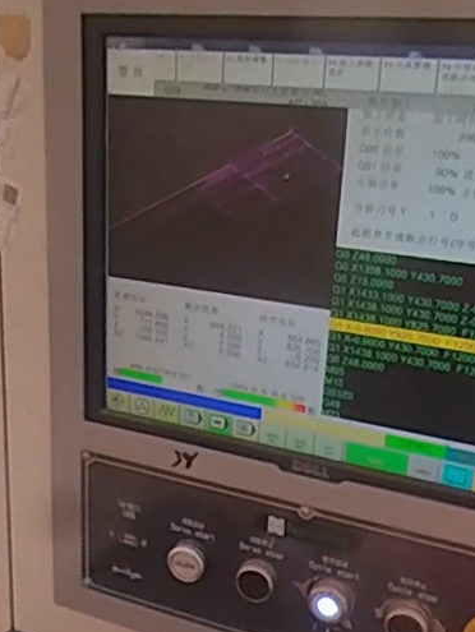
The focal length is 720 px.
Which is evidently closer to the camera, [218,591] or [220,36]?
[220,36]

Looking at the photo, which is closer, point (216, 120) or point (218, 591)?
point (216, 120)

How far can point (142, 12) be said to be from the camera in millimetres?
455

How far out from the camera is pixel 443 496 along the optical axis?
1.544ft

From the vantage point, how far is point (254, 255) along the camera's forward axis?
0.479 metres

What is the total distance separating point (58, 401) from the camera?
58.0 centimetres

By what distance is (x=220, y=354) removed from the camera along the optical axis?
514 millimetres

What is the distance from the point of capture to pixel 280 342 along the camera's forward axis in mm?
492

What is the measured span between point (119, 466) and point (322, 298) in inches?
8.27

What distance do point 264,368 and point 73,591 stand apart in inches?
10.60

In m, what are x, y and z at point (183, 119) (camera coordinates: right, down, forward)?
(-0.036, -0.129, 0.474)

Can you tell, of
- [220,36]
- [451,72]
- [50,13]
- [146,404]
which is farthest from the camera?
[146,404]

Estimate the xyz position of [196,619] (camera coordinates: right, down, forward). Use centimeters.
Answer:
(-3.2, 23.6, 55.7)

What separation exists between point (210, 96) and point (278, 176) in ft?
0.223

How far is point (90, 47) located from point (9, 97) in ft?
0.283

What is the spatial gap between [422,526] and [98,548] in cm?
25.8

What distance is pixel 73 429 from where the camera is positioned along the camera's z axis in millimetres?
567

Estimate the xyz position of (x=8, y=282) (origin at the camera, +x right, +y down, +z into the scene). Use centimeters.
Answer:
(-18.5, -2.7, 58.7)

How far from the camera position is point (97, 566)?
582mm

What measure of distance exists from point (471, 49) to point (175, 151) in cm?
19.6

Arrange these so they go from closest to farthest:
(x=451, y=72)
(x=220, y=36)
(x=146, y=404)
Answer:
(x=451, y=72)
(x=220, y=36)
(x=146, y=404)

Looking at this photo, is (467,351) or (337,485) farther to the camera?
(337,485)

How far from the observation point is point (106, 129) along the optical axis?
50.6cm
